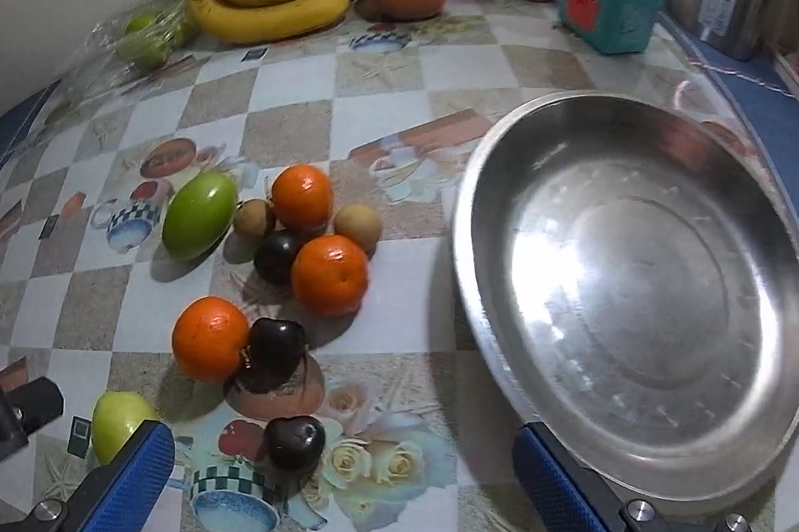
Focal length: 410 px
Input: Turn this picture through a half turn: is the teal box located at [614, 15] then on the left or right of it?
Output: Left.
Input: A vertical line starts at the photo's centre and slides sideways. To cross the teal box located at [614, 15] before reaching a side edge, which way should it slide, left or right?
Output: Right.
